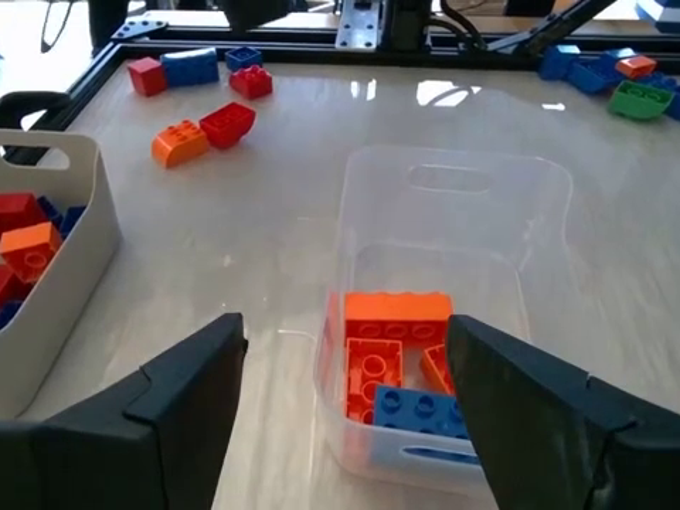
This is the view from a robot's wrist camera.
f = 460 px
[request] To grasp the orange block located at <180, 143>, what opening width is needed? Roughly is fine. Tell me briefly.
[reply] Just about 4 cm.
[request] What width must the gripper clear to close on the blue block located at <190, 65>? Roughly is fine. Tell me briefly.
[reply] About 4 cm.
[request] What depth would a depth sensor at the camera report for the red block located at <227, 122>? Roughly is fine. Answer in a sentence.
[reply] The red block located at <227, 122> sits about 45 cm away.
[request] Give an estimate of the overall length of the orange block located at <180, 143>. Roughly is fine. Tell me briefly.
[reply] Somewhere around 5 cm.
